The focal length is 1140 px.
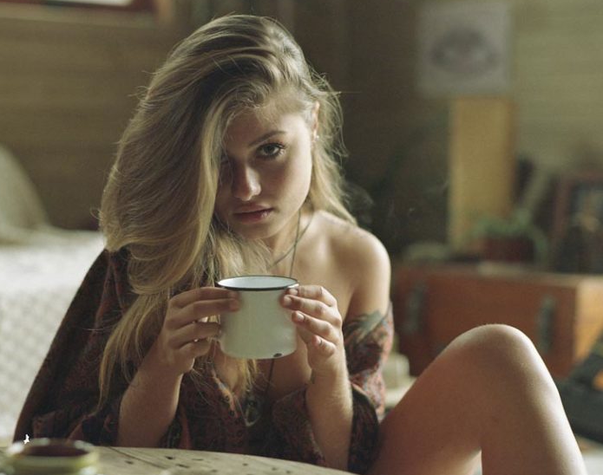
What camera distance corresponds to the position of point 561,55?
13.2ft

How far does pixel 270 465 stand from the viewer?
3.86ft

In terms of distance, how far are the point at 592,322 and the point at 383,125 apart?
1611mm

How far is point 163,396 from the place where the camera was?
135cm

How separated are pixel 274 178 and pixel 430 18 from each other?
10.4ft

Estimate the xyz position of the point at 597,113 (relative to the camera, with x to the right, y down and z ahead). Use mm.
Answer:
(1008, -422, 3917)

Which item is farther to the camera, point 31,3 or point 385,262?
point 31,3

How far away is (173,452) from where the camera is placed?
1.23 metres

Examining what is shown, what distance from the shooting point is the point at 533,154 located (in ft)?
13.5

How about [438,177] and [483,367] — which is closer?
[483,367]

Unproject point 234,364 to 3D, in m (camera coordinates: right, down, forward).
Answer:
(-0.09, 0.16, 1.49)

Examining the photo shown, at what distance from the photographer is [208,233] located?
143cm

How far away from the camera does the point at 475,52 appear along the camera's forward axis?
4263 millimetres

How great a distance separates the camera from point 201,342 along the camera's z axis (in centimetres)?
127

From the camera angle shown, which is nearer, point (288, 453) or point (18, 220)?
point (288, 453)

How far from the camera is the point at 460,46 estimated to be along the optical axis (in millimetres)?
4312

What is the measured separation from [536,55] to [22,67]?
6.13 feet

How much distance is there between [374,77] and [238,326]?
143 inches

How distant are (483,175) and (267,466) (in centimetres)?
273

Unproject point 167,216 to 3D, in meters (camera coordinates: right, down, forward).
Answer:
(-0.16, -0.03, 1.39)

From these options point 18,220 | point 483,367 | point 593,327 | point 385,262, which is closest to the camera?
point 483,367

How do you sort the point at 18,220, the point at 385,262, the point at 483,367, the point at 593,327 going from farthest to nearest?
the point at 18,220
the point at 593,327
the point at 385,262
the point at 483,367

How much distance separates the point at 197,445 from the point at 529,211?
9.11 feet
